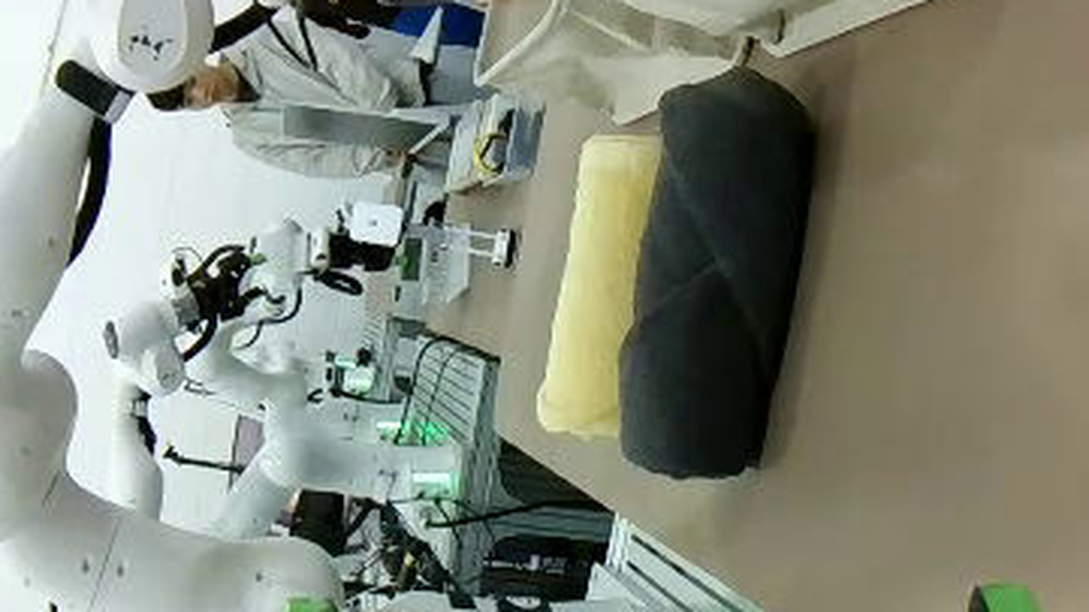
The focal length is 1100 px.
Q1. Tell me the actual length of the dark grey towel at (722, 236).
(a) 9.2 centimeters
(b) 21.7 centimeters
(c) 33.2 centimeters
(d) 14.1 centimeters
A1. (b)

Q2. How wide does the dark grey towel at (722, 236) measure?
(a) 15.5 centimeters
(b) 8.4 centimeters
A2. (b)

